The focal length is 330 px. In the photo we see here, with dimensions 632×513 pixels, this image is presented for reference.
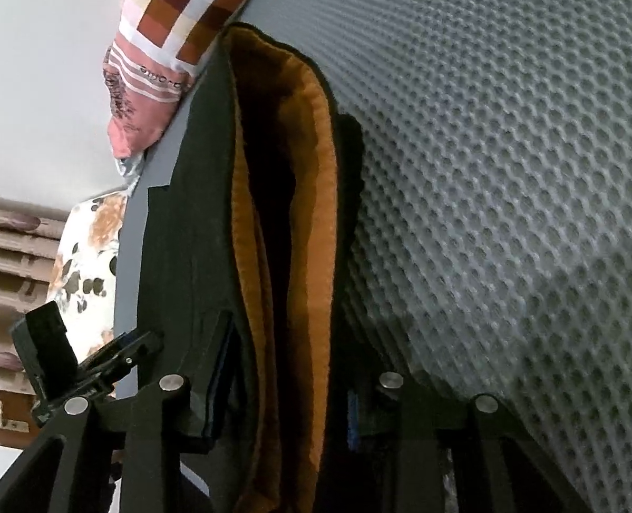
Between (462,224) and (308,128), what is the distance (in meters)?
0.06

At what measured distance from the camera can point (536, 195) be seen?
79 mm

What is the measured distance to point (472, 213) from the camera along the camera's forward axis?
0.10m

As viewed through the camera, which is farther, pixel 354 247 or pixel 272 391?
pixel 354 247

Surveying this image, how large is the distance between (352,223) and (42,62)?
2.424 ft

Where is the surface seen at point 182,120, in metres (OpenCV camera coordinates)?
(-0.184, -0.190, 0.398)

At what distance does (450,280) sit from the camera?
10.0cm

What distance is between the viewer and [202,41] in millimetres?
301

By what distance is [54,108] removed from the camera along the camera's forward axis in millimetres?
523

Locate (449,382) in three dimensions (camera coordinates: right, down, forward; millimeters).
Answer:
(45, 41, 94)

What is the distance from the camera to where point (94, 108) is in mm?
570

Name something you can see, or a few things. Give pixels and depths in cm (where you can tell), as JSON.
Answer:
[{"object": "pants", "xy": [198, 248]}, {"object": "floral cushion", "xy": [87, 259], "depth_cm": 75.8}]

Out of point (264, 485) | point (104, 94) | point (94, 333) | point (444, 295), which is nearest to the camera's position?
point (264, 485)

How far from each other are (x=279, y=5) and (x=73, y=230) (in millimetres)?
977

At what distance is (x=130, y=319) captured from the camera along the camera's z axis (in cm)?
49.6

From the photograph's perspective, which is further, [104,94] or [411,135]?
[104,94]

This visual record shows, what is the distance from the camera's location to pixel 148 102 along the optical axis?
38.9cm

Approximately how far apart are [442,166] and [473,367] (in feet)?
0.22
